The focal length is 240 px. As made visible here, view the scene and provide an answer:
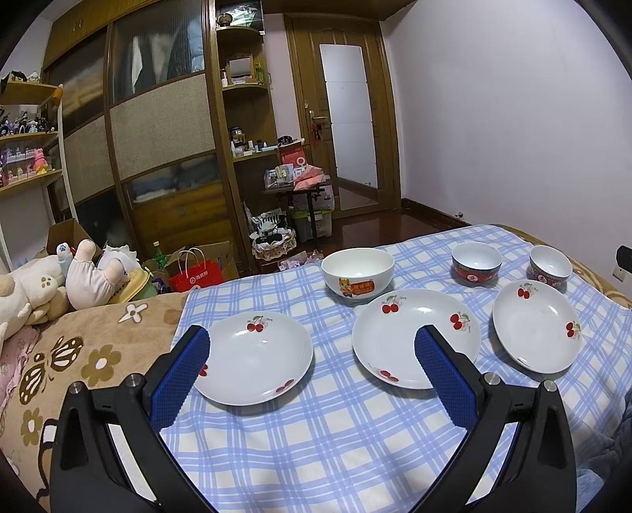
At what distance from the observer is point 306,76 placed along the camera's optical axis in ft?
5.275

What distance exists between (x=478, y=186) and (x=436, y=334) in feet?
5.726

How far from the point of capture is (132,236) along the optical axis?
47.76 inches

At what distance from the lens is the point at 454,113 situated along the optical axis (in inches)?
51.75

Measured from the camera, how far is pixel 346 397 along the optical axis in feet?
0.858

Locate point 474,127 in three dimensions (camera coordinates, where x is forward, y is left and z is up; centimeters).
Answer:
(120.0, -108.3, 87.1)

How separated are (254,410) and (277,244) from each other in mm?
1120

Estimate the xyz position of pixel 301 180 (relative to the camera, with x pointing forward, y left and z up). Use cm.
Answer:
(124.1, 6.3, 40.3)

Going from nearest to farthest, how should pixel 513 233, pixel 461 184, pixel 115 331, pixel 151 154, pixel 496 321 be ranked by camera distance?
1. pixel 496 321
2. pixel 115 331
3. pixel 513 233
4. pixel 151 154
5. pixel 461 184

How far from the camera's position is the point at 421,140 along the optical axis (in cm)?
179.4

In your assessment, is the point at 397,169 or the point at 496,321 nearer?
the point at 496,321

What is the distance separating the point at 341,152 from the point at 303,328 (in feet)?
6.466

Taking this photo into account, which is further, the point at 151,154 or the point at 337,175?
the point at 337,175

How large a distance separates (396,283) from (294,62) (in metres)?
1.985

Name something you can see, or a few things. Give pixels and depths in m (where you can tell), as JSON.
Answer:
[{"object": "brown flowered blanket", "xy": [79, 355]}, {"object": "wardrobe", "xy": [158, 138], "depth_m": 1.049}, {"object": "blue checked cloth", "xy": [336, 434], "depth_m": 0.217}, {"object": "door", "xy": [344, 130], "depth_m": 1.932}, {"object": "red bag", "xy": [196, 274], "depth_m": 0.962}, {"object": "white bowl", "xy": [358, 274]}]

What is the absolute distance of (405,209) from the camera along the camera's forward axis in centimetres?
228.4

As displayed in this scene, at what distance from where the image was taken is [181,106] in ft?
3.331

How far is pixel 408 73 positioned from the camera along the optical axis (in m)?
1.567
